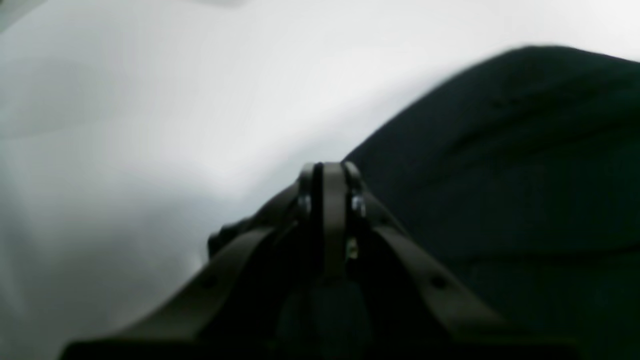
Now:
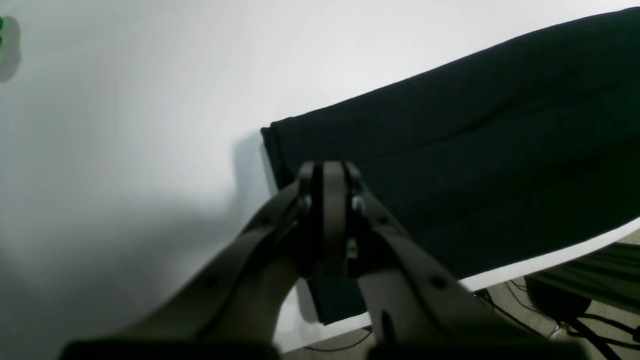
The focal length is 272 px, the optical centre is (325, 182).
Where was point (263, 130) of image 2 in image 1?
hidden
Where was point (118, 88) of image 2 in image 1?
[88, 182]
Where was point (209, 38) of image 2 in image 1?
[191, 146]
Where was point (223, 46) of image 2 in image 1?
[203, 158]
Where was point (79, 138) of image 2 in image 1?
[36, 228]
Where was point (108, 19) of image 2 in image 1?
[93, 108]
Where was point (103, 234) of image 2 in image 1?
[39, 339]
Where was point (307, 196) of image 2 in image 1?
on the gripper
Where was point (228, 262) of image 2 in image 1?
on the gripper
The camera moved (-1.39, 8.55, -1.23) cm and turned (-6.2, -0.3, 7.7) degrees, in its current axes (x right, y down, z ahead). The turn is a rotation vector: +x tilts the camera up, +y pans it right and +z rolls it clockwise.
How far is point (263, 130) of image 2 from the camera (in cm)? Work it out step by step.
In image 1: hidden, so can't triangulate
Estimated depth ≈ 22.5 cm
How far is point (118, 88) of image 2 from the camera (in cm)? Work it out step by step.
In image 1: (88, 182)
Lens distortion: small
With the camera's turn undone = (88, 182) rotated by (6.2, 0.3, -7.7) degrees = (91, 184)
Disparity in y = 184 - 88 = 96 px
Pixels from centre = 184 - 182 = 2 px
Depth = (focal length × move down - pixels from centre × move ahead) / disparity = (272 × 8.55 - 2 × (-1.23)) / 96 = (2325.6 - (-2.46)) / 96 = 2328.06 / 96 = 24.3 cm
